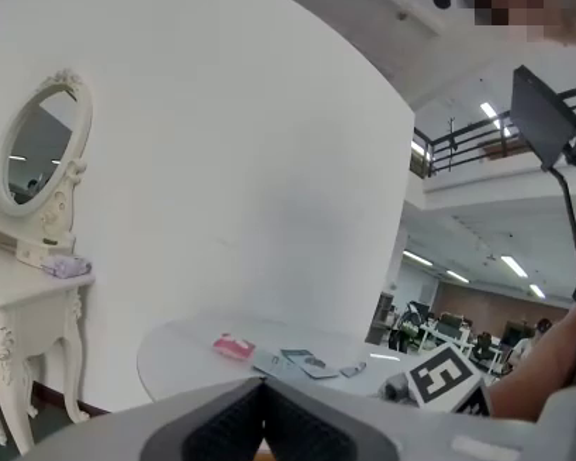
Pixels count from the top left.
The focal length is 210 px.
Out of the surface at x=365, y=236 and the surface at x=375, y=317, which is closer in?
the surface at x=365, y=236

Can you see whether the surface at x=341, y=160 or the surface at x=171, y=150 is farther from the camera?
the surface at x=341, y=160

Which one is closer to the lens, the surface at x=120, y=195 or the surface at x=241, y=100, in this image?
the surface at x=120, y=195

Estimate depth: the surface at x=283, y=281. Answer in centimetres. A rough figure will do.
83 cm

In three-dimensional space, how far apart are the surface at x=283, y=281 and the surface at x=120, y=195? Answer in centimetres. A rough figure will do.
73 cm

How long would a straight line from the surface at x=341, y=160 to the surface at x=375, y=317 be? Answer in centimetres. A rough figure will do.
405 cm

